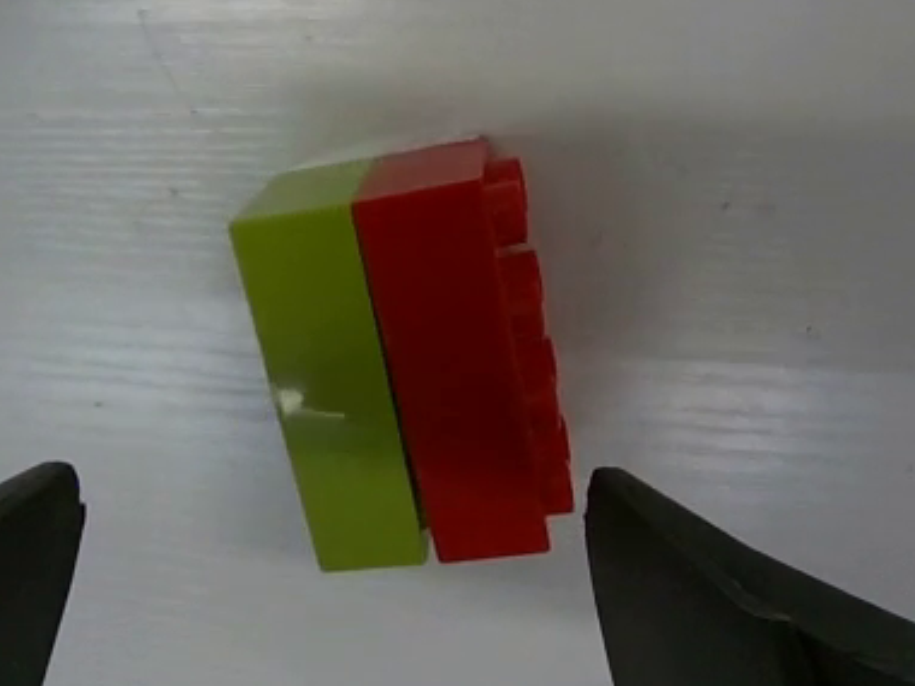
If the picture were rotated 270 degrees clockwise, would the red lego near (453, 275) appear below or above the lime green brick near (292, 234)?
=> above
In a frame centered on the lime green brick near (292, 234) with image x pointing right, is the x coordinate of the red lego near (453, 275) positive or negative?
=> positive
